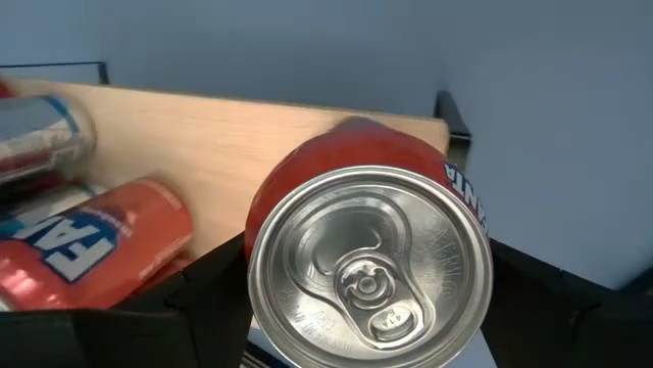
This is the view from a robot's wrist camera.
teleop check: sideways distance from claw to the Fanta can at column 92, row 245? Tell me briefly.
14.8 cm left, roughly.
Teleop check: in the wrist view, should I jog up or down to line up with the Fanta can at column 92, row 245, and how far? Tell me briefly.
Should be 4.1 cm down.
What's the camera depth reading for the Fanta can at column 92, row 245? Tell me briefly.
About 18.9 cm from the camera.
